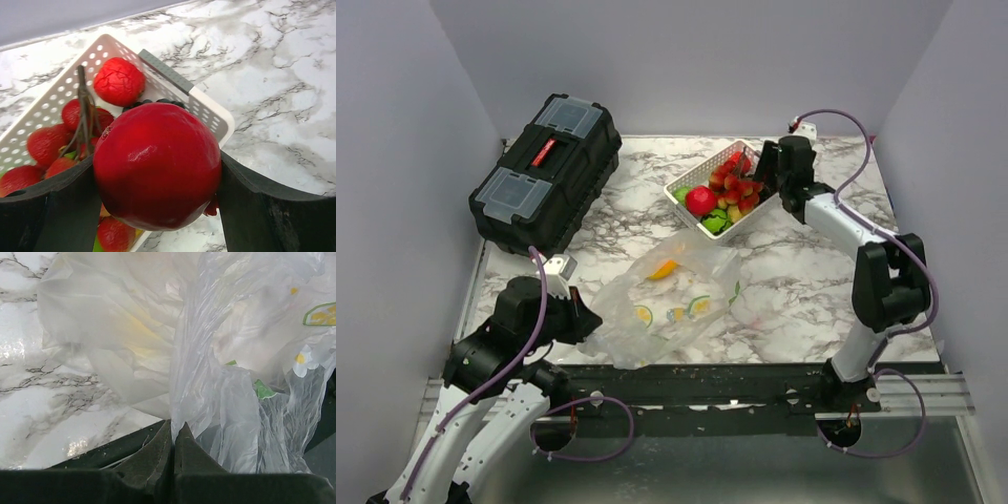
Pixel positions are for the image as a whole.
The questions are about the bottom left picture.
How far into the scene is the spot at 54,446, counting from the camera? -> 287 millimetres
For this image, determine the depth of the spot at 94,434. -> 303 millimetres
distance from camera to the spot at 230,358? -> 349 millimetres
